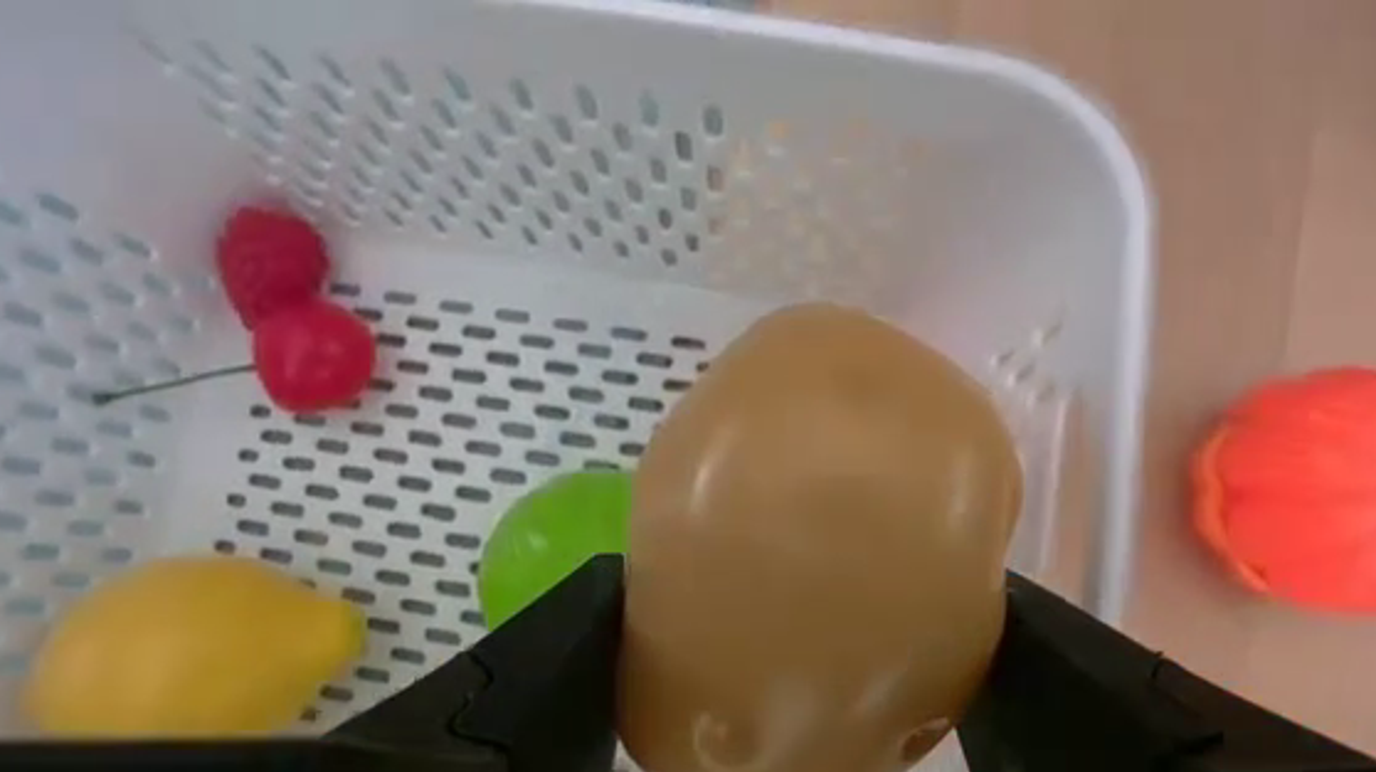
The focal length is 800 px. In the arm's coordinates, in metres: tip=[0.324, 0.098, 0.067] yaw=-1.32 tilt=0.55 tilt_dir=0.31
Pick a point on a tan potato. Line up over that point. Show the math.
Tan potato: at (814, 563)
Spot straight below the gripper: (791, 591)
Gap right in the image ≈ 0.000 m
Gap up in the image ≈ 0.001 m
Image right, in the arm's axes = (cos(yaw), sin(yaw)) = (cos(-1.32), sin(-1.32)) = (0.248, -0.969)
Image up, in the arm's axes = (-sin(yaw), cos(yaw)) = (0.969, 0.248)
Move = gap right * image right + gap up * image up = 0.000 * (0.248, -0.969) + 0.001 * (0.969, 0.248) = (0.001, 0.000) m
New position = tip + move = (0.324, 0.098) + (0.001, 0.000) = (0.325, 0.098) m
Length of the move = sqrt(0.001^2 + 0.000^2) = 0.001 m
Lined up before the move (within 0.02 m)? 0.001 < 0.02, so yes
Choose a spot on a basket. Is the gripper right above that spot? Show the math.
Basket: at (1081, 223)
Spot straight below the gripper: (791, 591)
Gap right in the image ≈ 0.045 m
Gap up in the image ≈ 0.055 m
Image right, in the arm's axes = (cos(yaw), sin(yaw)) = (cos(-1.32), sin(-1.32)) = (0.248, -0.969)
Image up, in the arm's axes = (-sin(yaw), cos(yaw)) = (0.969, 0.248)
Move = gap right * image right + gap up * image up = 0.045 * (0.248, -0.969) + 0.055 * (0.969, 0.248) = (0.064, -0.030) m
New position = tip + move = (0.324, 0.098) + (0.064, -0.030) = (0.388, 0.068) m
Length of the move = sqrt(0.064^2 + (-0.030)^2) = 0.071 m
Lined up (within 0.02 m)? 0.071 >= 0.02, so no
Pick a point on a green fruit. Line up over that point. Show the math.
Green fruit: at (551, 538)
Spot straight below the gripper: (791, 591)
Gap right in the image ≈ -0.041 m
Gap up in the image ≈ 0.010 m
Image right, in the arm's axes = (cos(yaw), sin(yaw)) = (cos(-1.32), sin(-1.32)) = (0.248, -0.969)
Image up, in the arm's axes = (-sin(yaw), cos(yaw)) = (0.969, 0.248)
Move = gap right * image right + gap up * image up = -0.041 * (0.248, -0.969) + 0.010 * (0.969, 0.248) = (0.000, 0.042) m
New position = tip + move = (0.324, 0.098) + (0.000, 0.042) = (0.324, 0.140) m
Length of the move = sqrt(0.000^2 + 0.042^2) = 0.042 m
Lined up before the move (within 0.02 m)? 0.042 >= 0.02, so no
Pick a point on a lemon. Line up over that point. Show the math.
Lemon: at (181, 647)
Spot straight below the gripper: (791, 591)
Gap right in the image ≈ -0.110 m
Gap up in the image ≈ -0.009 m
Image right, in the arm's axes = (cos(yaw), sin(yaw)) = (cos(-1.32), sin(-1.32)) = (0.248, -0.969)
Image up, in the arm's axes = (-sin(yaw), cos(yaw)) = (0.969, 0.248)
Move = gap right * image right + gap up * image up = -0.110 * (0.248, -0.969) + (-0.009) * (0.969, 0.248) = (-0.036, 0.104) m
New position = tip + move = (0.324, 0.098) + (-0.036, 0.104) = (0.288, 0.202) m
Length of the move = sqrt((-0.036)^2 + 0.104^2) = 0.110 m
Lined up before the move (within 0.02 m)? 0.110 >= 0.02, so no
